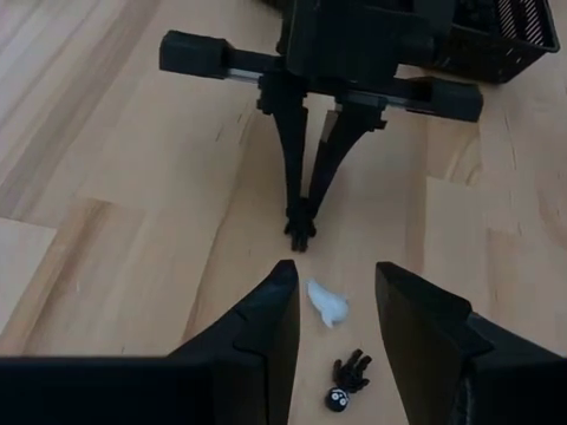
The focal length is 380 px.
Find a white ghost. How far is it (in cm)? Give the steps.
Position in the image: (330, 302)
Endpoints: (319, 284), (341, 321)
Span in the image = sqrt((341 - 319)^2 + (321 - 284)^2) = 43 px
Actual span ≈ 2.5 cm
Distance = focal length * actual span / span in the image = 380 * 2.5 / 43 = 22.1 cm
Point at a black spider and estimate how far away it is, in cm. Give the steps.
Position in the image: (349, 378)
Endpoints: (333, 376), (366, 385)
Span in the image = sqrt((366 - 333)^2 + (385 - 376)^2) = 34 px
Actual span ≈ 1.9 cm
Distance = focal length * actual span / span in the image = 380 * 1.9 / 34 = 21.2 cm
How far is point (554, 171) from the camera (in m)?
0.315
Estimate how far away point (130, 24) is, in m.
0.326
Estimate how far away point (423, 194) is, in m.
0.286
